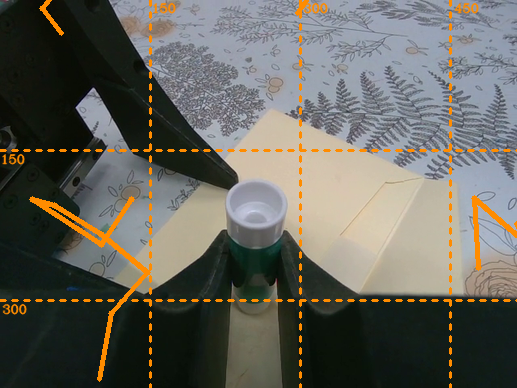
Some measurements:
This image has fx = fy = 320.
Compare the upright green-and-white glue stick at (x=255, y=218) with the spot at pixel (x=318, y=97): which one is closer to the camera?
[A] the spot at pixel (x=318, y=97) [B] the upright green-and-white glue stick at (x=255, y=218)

[B]

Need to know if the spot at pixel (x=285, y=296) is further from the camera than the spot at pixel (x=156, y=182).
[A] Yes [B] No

[B]

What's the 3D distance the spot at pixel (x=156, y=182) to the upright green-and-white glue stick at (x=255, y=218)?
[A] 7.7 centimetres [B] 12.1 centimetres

[B]

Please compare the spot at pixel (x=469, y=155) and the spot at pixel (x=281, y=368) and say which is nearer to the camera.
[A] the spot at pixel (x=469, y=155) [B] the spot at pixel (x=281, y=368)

[B]

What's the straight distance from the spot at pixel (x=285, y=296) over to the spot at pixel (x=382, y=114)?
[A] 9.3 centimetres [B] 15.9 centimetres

[B]

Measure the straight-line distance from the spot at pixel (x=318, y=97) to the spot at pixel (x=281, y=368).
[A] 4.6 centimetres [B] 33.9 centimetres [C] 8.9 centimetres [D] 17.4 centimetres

[D]

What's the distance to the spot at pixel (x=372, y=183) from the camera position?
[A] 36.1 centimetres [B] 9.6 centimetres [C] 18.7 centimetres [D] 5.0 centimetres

[C]

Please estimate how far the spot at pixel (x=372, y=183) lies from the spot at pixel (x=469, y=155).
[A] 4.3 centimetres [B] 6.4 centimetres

[B]

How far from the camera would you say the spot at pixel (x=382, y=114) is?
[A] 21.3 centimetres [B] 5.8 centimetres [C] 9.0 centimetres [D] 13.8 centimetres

[A]

